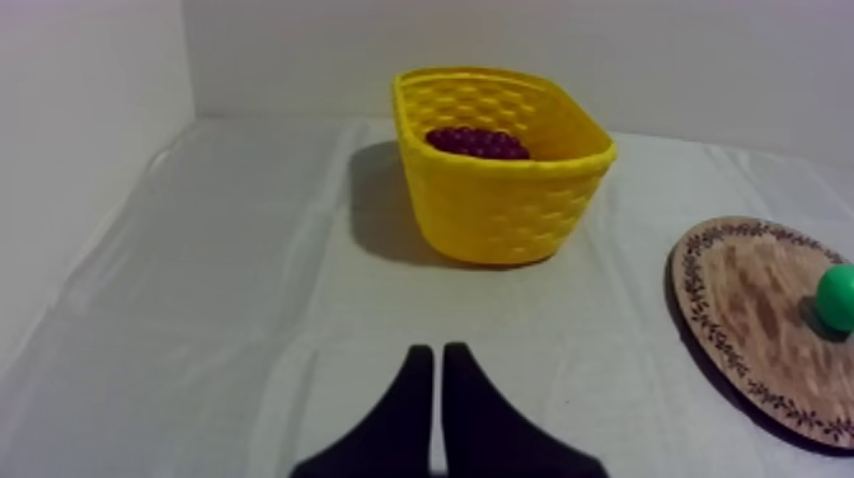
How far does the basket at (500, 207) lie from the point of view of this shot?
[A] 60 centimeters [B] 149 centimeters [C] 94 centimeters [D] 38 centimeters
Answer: [D] 38 centimeters
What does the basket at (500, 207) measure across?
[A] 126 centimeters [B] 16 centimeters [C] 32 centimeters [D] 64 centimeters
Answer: [B] 16 centimeters
